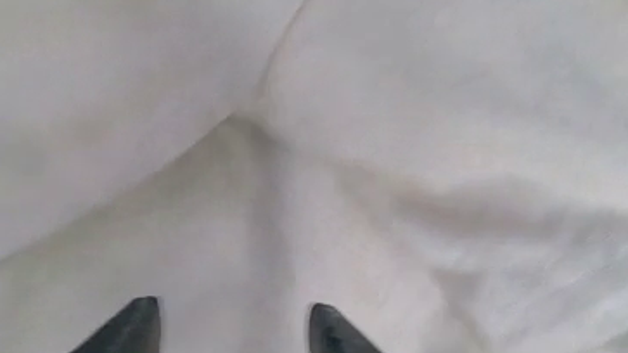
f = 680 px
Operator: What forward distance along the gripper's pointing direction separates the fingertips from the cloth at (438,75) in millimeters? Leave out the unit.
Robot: 56
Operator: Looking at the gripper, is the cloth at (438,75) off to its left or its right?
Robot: right
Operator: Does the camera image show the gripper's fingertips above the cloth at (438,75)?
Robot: no
